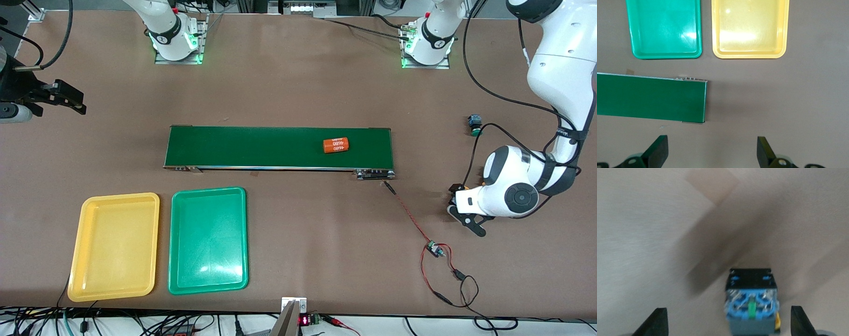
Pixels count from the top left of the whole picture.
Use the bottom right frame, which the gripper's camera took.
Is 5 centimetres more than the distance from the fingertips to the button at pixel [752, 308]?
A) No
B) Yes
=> B) Yes
